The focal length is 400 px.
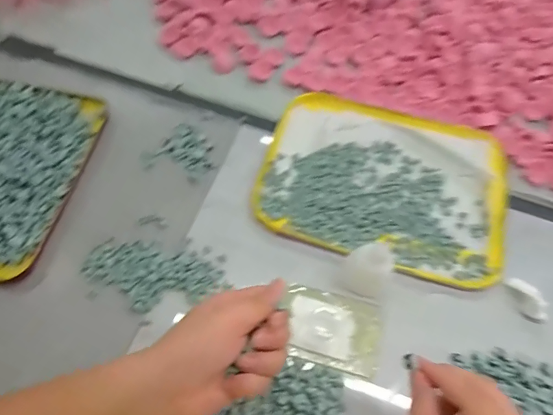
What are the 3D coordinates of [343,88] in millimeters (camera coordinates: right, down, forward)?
(89, -158, 536)

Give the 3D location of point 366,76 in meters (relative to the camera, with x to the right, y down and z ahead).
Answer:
(0.122, -0.177, 0.546)

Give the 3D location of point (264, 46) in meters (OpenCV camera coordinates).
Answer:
(-0.017, -0.225, 0.565)

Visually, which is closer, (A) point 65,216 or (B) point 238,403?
(B) point 238,403

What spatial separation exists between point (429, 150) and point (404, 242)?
0.431ft

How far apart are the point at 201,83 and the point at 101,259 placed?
266mm

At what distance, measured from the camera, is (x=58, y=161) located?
446 mm

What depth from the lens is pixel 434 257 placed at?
17.33 inches

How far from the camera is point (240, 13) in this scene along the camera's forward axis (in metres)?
0.601

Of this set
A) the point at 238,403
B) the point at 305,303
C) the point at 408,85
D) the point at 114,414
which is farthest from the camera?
the point at 408,85

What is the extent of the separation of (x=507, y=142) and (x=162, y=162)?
42.9cm

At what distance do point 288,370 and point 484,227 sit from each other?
10.63 inches

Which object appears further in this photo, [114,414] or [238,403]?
[238,403]

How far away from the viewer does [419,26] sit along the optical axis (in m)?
0.604

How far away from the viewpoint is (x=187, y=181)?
46.6cm

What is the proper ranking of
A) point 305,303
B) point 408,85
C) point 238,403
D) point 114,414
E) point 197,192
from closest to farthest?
point 114,414 → point 238,403 → point 305,303 → point 197,192 → point 408,85

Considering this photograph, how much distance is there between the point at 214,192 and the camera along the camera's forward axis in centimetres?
46.2

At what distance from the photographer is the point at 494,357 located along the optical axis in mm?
395

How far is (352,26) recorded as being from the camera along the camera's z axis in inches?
23.51

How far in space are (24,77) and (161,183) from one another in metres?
0.251

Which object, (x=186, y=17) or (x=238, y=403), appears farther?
(x=186, y=17)

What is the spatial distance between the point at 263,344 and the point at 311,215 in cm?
18.5

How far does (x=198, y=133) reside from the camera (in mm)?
493
